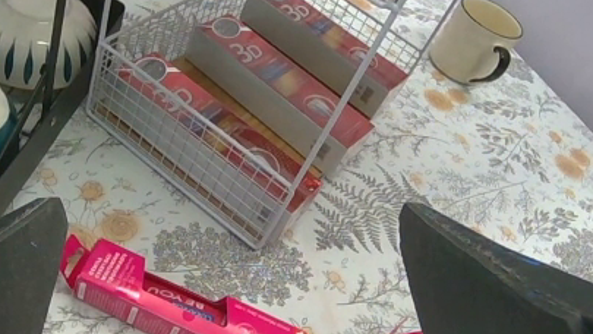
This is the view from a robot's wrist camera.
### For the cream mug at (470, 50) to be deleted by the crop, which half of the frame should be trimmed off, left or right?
right

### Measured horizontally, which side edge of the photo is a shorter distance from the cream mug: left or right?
right

